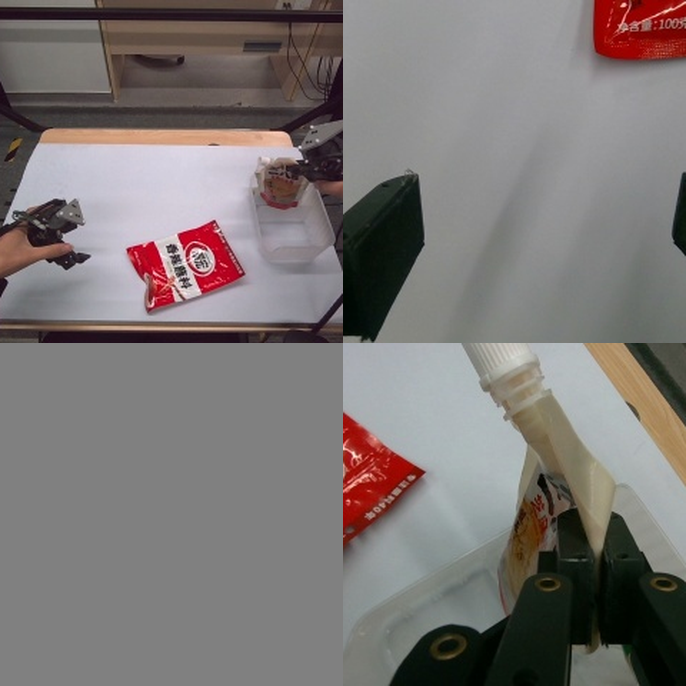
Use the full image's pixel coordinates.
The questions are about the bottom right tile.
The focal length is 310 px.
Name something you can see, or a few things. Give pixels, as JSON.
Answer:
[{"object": "soft spouted pouch", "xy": [572, 478]}]

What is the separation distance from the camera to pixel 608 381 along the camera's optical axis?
0.395 metres

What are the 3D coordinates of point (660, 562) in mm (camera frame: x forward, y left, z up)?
(250, -124, -41)

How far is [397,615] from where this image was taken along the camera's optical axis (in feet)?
0.889

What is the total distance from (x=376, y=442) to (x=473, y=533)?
0.413ft

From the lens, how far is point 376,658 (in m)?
0.258

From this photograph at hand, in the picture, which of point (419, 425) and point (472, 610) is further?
point (419, 425)

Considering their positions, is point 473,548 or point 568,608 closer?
point 568,608

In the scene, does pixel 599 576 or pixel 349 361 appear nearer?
pixel 599 576

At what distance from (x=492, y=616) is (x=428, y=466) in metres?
0.156

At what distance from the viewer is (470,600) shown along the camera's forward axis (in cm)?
28.5

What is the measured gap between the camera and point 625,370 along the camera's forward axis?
0.435 metres

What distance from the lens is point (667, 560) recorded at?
0.243m

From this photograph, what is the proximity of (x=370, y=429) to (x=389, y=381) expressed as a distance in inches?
2.30

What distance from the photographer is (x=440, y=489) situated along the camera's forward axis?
0.312 meters

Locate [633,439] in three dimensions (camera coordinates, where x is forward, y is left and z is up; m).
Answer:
(0.375, -0.150, 0.095)

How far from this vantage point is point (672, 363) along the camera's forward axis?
130.6 cm

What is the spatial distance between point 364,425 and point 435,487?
3.55 inches
